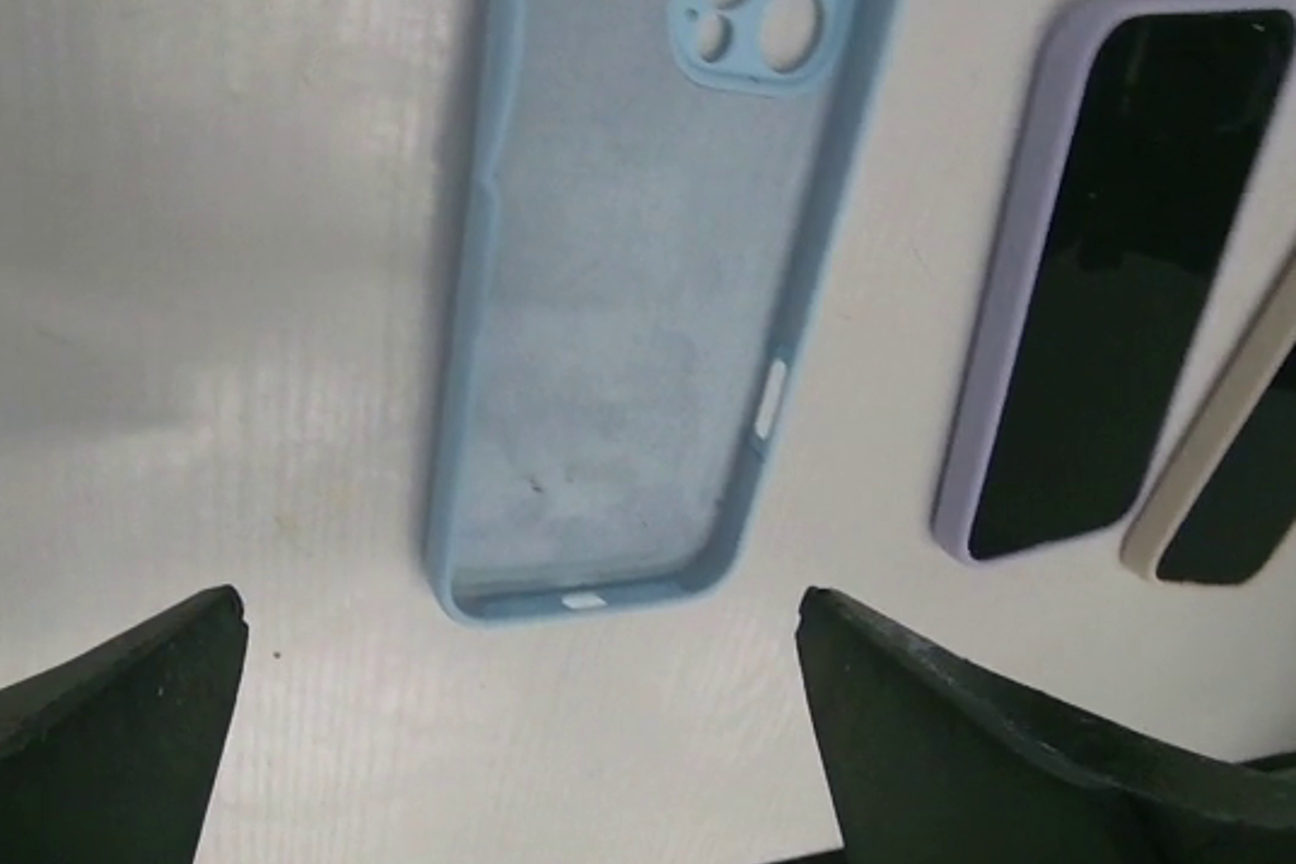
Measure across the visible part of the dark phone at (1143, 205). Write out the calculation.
Actual size ≈ 14.0 cm
Opposite edges: (1030, 546), (1208, 12)
Size in pixels = √((1208 − 1030)² + (546 − 12)²) = 563 px
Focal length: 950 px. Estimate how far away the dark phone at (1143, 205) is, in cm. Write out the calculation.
Distance = focal length × actual size / size in pixels = 950 × 14.0 / 563 = 23.6 cm
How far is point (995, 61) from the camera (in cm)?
20.9
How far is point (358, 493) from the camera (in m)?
0.20
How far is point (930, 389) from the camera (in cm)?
25.0
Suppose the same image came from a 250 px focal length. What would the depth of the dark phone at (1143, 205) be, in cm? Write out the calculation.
Distance = focal length × actual size / size in pixels = 250 × 14.0 / 563 = 6.2 cm
